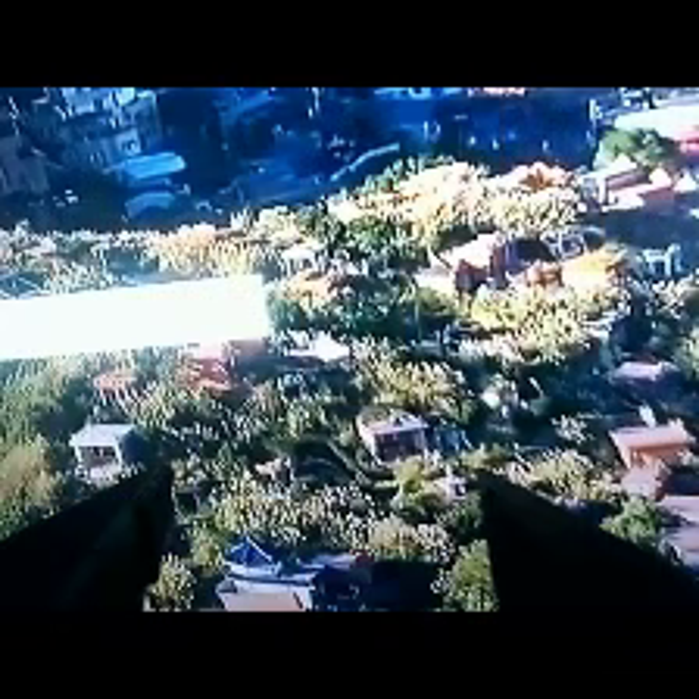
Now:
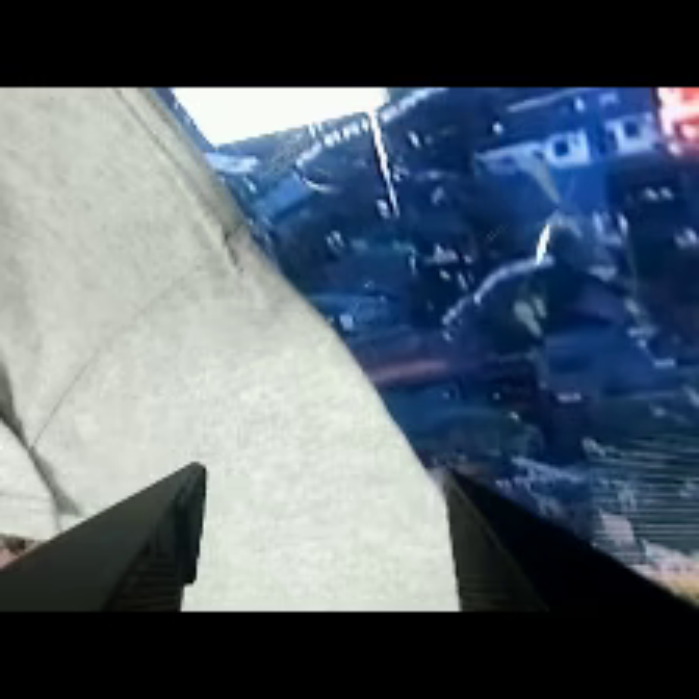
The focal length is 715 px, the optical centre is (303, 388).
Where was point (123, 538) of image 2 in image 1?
on the gripper
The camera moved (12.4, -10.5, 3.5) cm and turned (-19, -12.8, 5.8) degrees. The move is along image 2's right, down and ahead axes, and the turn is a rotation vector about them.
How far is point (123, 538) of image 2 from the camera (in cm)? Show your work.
Same point in image 1: it moves with the camera, so can't triangulate
Depth ≈ 14.4 cm
